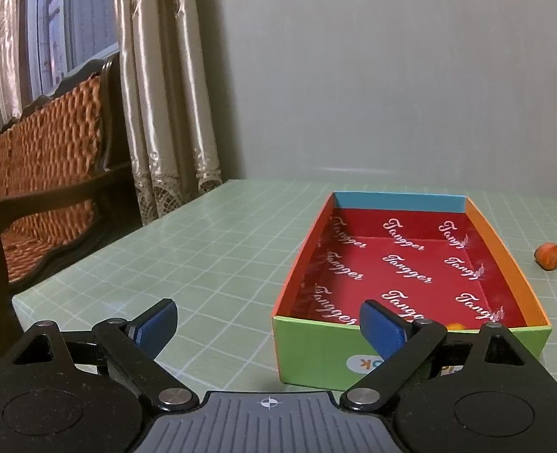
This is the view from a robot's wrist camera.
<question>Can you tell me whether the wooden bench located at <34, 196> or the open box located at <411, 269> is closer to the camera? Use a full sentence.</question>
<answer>Of the open box located at <411, 269> and the wooden bench located at <34, 196>, the one nearer the lens is the open box.</answer>
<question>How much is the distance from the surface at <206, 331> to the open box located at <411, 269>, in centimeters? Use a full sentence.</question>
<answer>The 3D distance between the surface at <206, 331> and the open box located at <411, 269> comes to 20.8 cm.</answer>
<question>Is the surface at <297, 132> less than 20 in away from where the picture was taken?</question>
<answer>no</answer>
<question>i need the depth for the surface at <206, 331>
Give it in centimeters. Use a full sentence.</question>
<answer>Along the camera's viewing axis, the surface at <206, 331> is 24.8 cm out.</answer>
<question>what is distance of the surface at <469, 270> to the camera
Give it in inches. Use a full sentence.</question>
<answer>Looking through the camera, the surface at <469, 270> is about 11.4 in away.</answer>
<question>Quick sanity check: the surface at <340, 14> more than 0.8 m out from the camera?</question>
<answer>no</answer>
